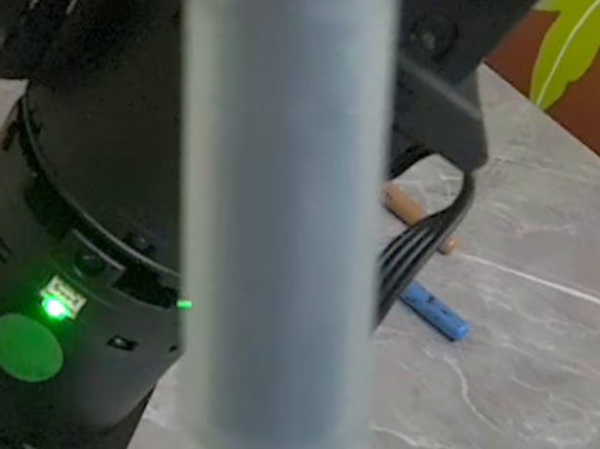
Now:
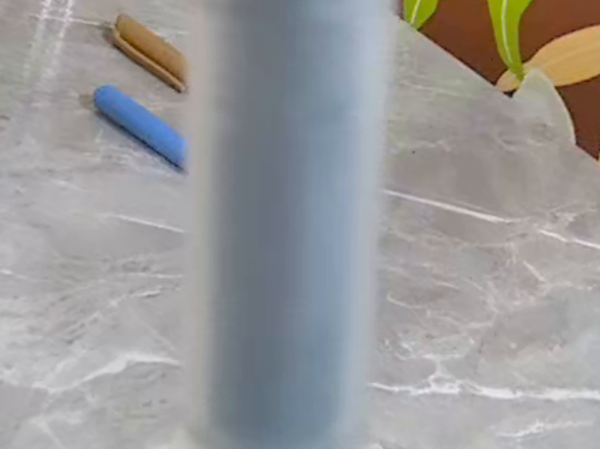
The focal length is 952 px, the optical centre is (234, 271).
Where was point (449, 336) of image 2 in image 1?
[572, 422]
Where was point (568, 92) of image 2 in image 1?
out of view
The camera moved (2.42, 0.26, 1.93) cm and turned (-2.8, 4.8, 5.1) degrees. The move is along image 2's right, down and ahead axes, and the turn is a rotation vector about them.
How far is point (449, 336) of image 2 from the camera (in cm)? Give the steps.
Match in image 1: (572, 422)
Lens distortion: small, but non-square pixels can throw off triangulation
Depth by eye ~ 44.2 cm
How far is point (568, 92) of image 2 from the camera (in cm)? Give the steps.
Match in image 1: out of view, so can't triangulate
Depth by eye ~ 69.1 cm
